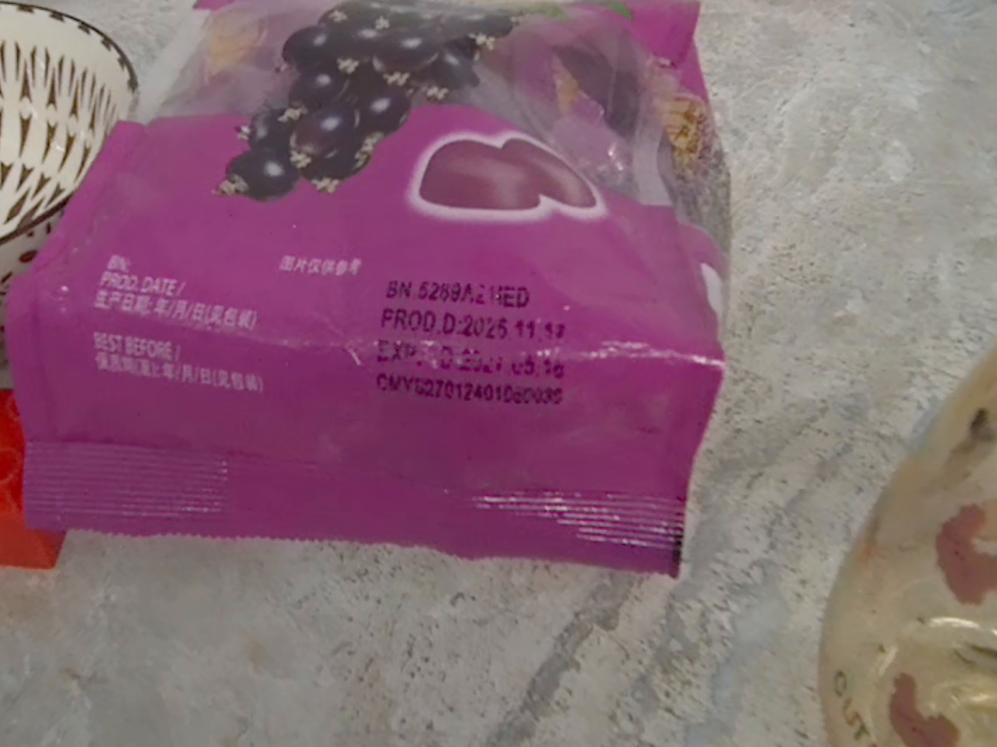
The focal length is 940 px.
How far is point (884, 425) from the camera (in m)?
0.223
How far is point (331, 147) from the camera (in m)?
0.191
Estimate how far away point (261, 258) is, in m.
0.176
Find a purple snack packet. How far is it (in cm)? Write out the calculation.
Position in the image: (369, 292)
Endpoints: (50, 238), (724, 287)
Apparent span = sqrt((724 - 50)^2 + (287 - 238)^2) = 676 px
Real span ≈ 12.9 cm
Depth = focal length * real span / apparent span = 940 * 12.9 / 676 = 17.9 cm
